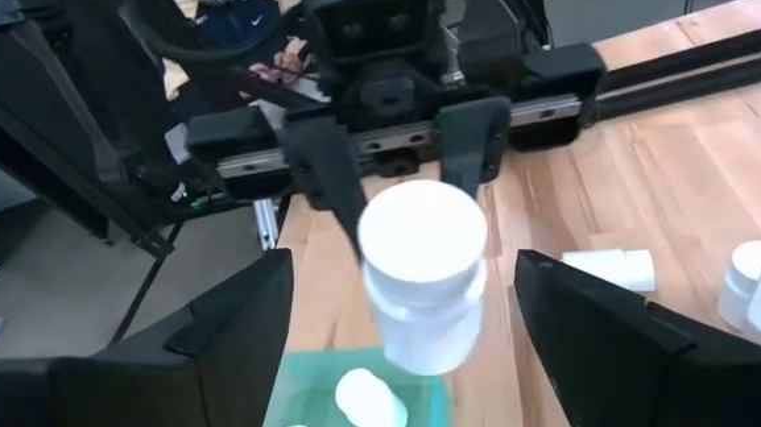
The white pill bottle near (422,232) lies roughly 0.014 meters from the fingertips.
